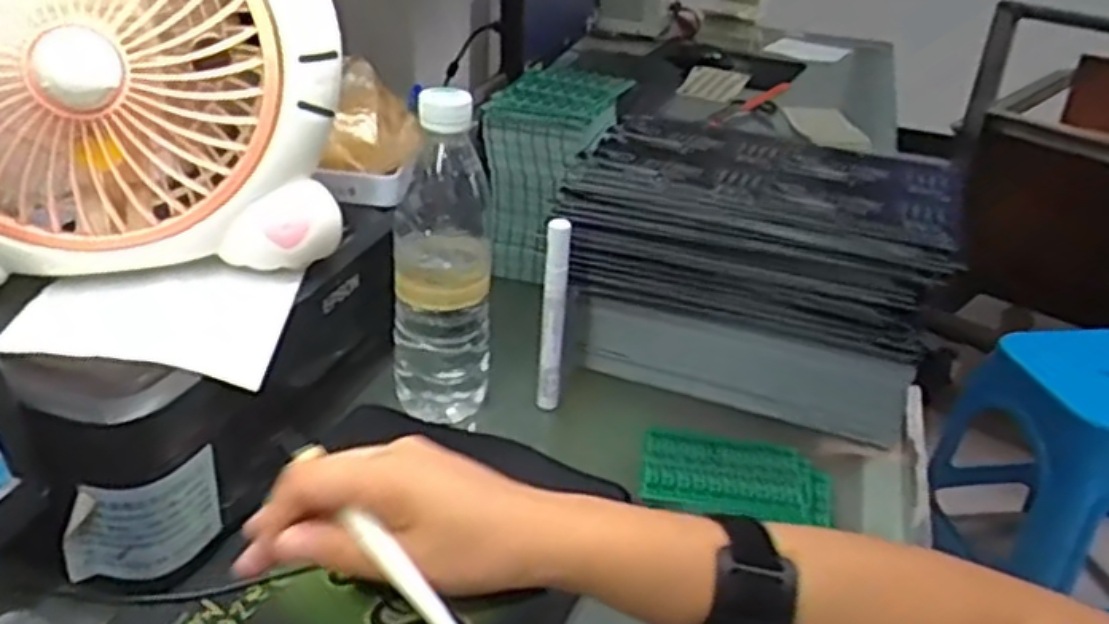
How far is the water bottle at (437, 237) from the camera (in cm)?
63.1
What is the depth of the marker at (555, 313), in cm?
65.0
